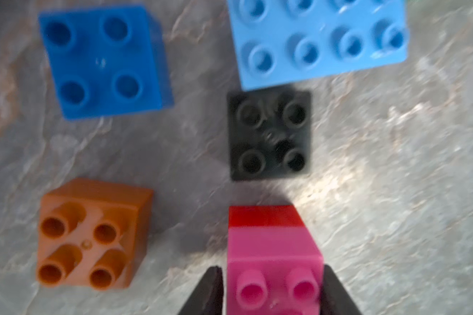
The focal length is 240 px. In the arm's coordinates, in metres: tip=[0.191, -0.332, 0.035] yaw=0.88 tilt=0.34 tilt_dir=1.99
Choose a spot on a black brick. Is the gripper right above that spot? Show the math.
Black brick: pixel (270, 136)
Where the gripper would land: (264, 279)
Gap right in the picture ≈ 0.004 m
Gap up in the picture ≈ 0.053 m
Picture right, in the arm's axes = (cos(yaw), sin(yaw)) = (cos(0.88), sin(0.88)) = (0.637, 0.771)
Picture up, in the arm's axes = (-sin(yaw), cos(yaw)) = (-0.771, 0.637)
Move = gap right × picture right + gap up × picture up = 0.004 × (0.637, 0.771) + 0.053 × (-0.771, 0.637) = (-0.038, 0.037) m
Target = tip + move = (0.191, -0.332) + (-0.038, 0.037) = (0.153, -0.295) m
Length of the move = √((-0.038)² + 0.037²) = 0.053 m
Lined up (within 0.02 m)? 0.053 ≥ 0.02, so no
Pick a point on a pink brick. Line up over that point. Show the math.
Pink brick: pixel (274, 288)
Where the gripper would land: (264, 279)
Gap right in the picture ≈ 0.001 m
Gap up in the picture ≈ 0.008 m, ignoring height (the point only appears below the landing spot because of the viewpoint)
Picture right, in the arm's axes = (cos(yaw), sin(yaw)) = (cos(0.88), sin(0.88)) = (0.637, 0.771)
Picture up, in the arm's axes = (-sin(yaw), cos(yaw)) = (-0.771, 0.637)
Move = gap right × picture right + gap up × picture up = 0.001 × (0.637, 0.771) + 0.008 × (-0.771, 0.637) = (-0.006, 0.006) m
Target = tip + move = (0.191, -0.332) + (-0.006, 0.006) = (0.185, -0.326) m
Length of the move = √((-0.006)² + 0.006²) = 0.008 m
Lined up before moving (within 0.02 m)? 0.008 < 0.02, so yes
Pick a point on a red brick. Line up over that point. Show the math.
Red brick: pixel (263, 217)
Where the gripper would land: (264, 279)
Gap right in the picture ≈ 0.002 m
Gap up in the picture ≈ 0.018 m
Picture right, in the arm's axes = (cos(yaw), sin(yaw)) = (cos(0.88), sin(0.88)) = (0.637, 0.771)
Picture up, in the arm's axes = (-sin(yaw), cos(yaw)) = (-0.771, 0.637)
Move = gap right × picture right + gap up × picture up = 0.002 × (0.637, 0.771) + 0.018 × (-0.771, 0.637) = (-0.013, 0.013) m
Target = tip + move = (0.191, -0.332) + (-0.013, 0.013) = (0.178, -0.319) m
Length of the move = √((-0.013)² + 0.013²) = 0.018 m
Lined up before moving (within 0.02 m)? 0.018 < 0.02, so yes
